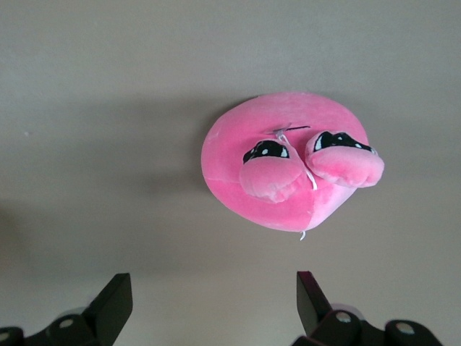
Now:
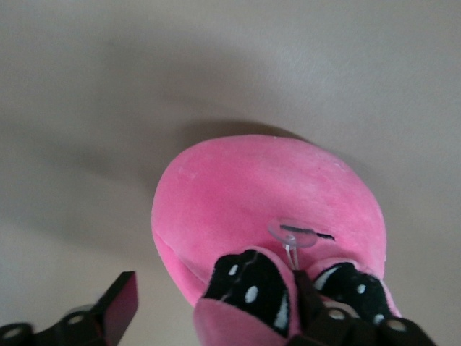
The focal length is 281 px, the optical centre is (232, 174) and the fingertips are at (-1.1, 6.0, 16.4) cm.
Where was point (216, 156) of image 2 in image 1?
[226, 118]
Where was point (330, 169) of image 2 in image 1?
[298, 97]
